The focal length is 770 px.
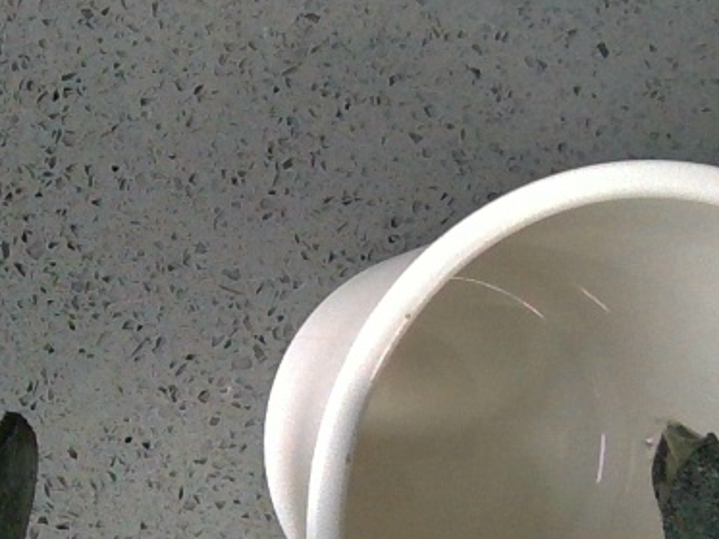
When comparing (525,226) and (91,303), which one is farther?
(91,303)

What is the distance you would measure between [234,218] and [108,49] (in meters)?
0.048

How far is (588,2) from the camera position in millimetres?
199

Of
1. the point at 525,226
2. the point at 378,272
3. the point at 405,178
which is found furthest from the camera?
the point at 405,178

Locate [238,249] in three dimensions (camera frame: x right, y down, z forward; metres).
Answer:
(-0.028, -0.005, 0.172)

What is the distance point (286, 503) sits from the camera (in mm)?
148

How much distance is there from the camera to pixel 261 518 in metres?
0.167

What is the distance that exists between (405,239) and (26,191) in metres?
0.086

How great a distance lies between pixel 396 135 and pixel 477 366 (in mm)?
57

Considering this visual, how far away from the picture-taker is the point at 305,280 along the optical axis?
17.5 centimetres

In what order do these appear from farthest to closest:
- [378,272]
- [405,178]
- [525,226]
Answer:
[405,178] > [378,272] > [525,226]

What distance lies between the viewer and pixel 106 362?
0.162 m

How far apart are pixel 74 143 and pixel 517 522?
0.433ft

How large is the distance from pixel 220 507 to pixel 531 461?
2.82 inches

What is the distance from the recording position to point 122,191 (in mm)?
167

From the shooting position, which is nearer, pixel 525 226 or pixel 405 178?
pixel 525 226

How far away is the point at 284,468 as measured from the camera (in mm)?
146

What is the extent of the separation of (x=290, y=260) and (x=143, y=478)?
0.190 feet

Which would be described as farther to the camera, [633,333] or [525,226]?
[633,333]

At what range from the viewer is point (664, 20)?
203mm

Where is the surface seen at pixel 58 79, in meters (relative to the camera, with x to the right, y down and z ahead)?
(-0.067, -0.043, 0.166)

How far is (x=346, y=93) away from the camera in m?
0.181

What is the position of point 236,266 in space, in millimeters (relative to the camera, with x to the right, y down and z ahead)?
(-28, -1, 171)
